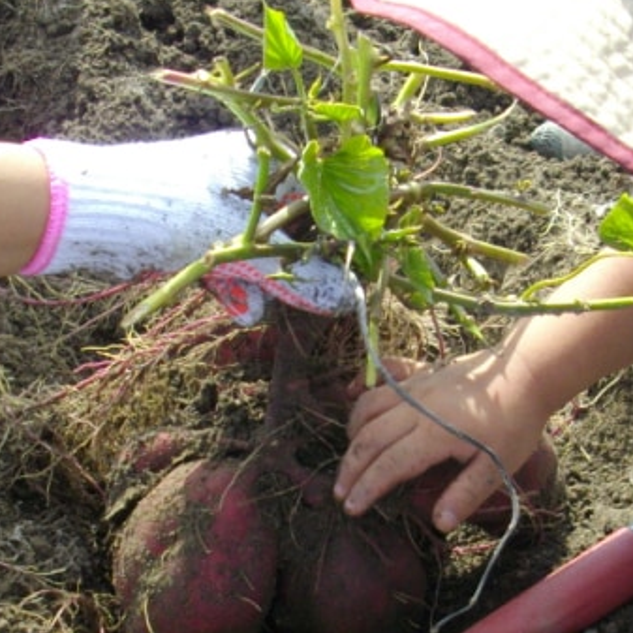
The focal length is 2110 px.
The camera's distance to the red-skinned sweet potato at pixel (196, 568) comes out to 98.6 centimetres.
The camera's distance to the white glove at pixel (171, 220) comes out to 97.3 centimetres.
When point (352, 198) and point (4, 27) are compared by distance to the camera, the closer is point (352, 198).
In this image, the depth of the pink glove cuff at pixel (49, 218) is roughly 95.4 centimetres.
